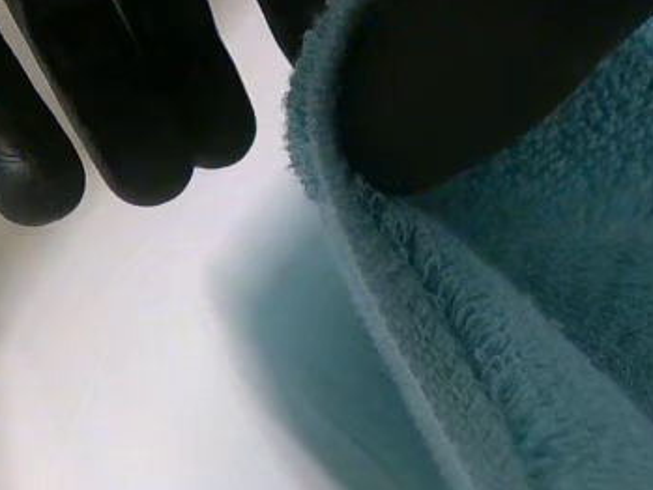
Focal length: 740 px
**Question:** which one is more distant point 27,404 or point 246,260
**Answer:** Point 27,404.

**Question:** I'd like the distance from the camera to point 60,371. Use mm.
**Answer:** Approximately 459 mm.

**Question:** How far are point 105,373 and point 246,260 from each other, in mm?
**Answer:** Approximately 113 mm.

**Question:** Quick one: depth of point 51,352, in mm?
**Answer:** Approximately 481 mm.

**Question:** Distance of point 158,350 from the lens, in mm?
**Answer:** Approximately 396 mm.

